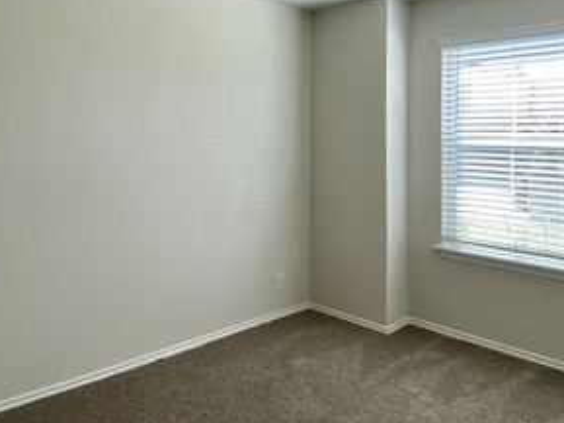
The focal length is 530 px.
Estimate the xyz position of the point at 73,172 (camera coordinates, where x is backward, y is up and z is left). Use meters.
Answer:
(-2.85, 0.23, 1.16)

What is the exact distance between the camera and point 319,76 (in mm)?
4101

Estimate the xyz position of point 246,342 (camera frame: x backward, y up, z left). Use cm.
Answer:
(-370, -84, 25)

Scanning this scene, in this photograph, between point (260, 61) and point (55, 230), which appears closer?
point (55, 230)

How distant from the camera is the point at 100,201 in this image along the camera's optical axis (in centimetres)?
299

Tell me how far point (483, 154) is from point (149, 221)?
2.26 m

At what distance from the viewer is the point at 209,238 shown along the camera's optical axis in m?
3.62

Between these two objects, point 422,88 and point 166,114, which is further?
point 422,88

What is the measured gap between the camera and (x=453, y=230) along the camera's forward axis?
3829mm

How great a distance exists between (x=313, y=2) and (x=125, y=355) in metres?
2.74

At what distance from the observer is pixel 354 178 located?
3969 mm

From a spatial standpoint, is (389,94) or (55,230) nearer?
(55,230)

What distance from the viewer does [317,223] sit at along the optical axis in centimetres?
428

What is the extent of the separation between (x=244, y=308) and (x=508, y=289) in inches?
69.6

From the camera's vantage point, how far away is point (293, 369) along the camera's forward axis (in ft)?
10.8

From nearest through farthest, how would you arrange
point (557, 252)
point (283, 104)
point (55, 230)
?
point (55, 230)
point (557, 252)
point (283, 104)

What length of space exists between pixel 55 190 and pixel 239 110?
4.62 feet

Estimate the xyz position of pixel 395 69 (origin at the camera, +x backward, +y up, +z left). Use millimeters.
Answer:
(-3755, 1056, -815)

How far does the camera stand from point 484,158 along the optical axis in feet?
11.9

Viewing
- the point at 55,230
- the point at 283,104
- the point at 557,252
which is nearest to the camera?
the point at 55,230

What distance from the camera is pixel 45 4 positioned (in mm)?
2596

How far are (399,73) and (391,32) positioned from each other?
305 millimetres

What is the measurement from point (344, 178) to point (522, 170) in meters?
1.21
